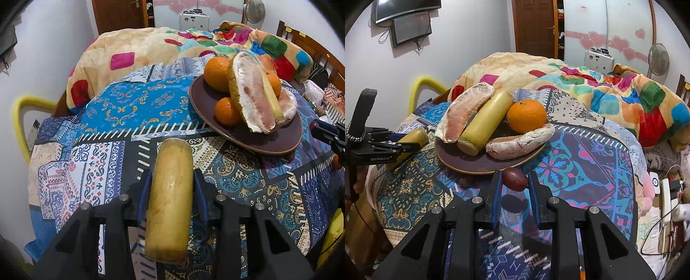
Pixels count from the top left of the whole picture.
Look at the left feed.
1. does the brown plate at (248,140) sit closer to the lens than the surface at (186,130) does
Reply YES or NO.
YES
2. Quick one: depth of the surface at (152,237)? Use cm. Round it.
7 centimetres
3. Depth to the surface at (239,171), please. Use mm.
129 millimetres
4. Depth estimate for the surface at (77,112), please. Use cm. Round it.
43 centimetres
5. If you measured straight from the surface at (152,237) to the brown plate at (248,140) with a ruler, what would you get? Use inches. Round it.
5 inches
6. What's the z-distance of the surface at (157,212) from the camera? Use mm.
82 millimetres
